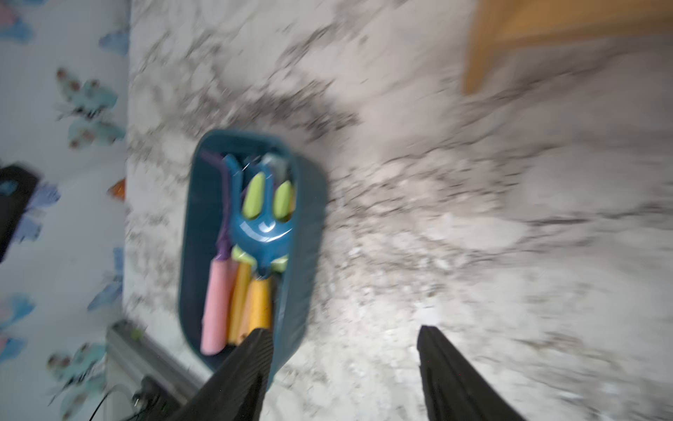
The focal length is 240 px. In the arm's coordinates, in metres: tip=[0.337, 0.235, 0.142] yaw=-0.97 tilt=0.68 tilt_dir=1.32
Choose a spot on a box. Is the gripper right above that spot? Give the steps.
Box: at (305, 255)
Where the gripper would land: (414, 274)
Error right in the image ≈ -0.090 m
Error up in the image ≈ 0.013 m
Image right, in the arm's axes = (cos(yaw), sin(yaw)) = (cos(-0.97), sin(-0.97)) = (0.565, -0.825)
Image up, in the arm's axes = (-sin(yaw), cos(yaw)) = (0.825, 0.565)
Move = error right × image right + error up × image up = -0.090 × (0.565, -0.825) + 0.013 × (0.825, 0.565) = (-0.040, 0.082) m
New position = tip + move = (0.337, 0.235) + (-0.040, 0.082) = (0.297, 0.317) m
Distance to move = √((-0.040)² + 0.082²) = 0.091 m
Lined up (within 0.02 m)? 0.091 ≥ 0.02, so no
